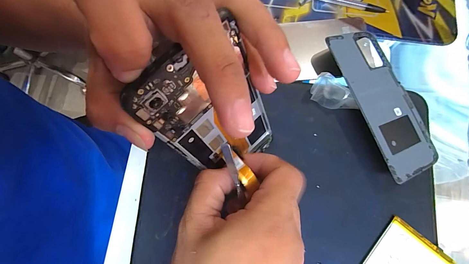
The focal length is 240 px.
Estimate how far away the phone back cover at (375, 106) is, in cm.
25.0
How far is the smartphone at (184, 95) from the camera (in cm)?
17.7
